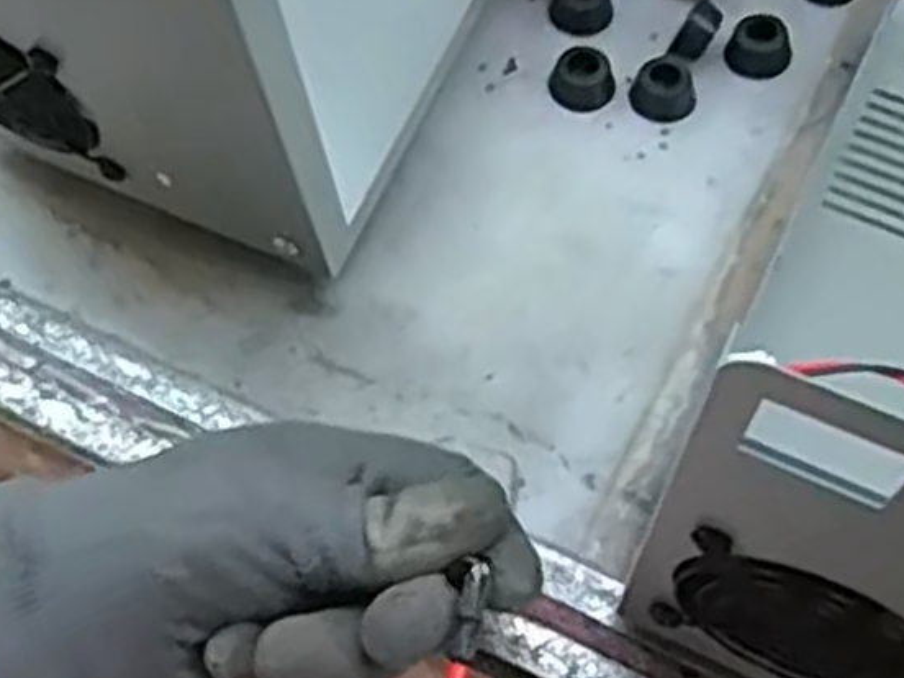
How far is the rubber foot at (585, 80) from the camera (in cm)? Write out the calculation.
Endpoints: (581, 45), (581, 114)
Real size ≈ 2.6 cm
Apparent size = 114 - 45 = 69 px
Focal length ≈ 1230 px
Depth = focal length × real size / apparent size = 1230 × 2.6 / 69 = 46.3 cm
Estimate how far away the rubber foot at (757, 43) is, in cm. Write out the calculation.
Endpoints: (723, 49), (792, 49)
Real size ≈ 2.6 cm
Apparent size = 792 - 723 = 69 px
Depth = focal length × real size / apparent size = 1230 × 2.6 / 69 = 46.3 cm
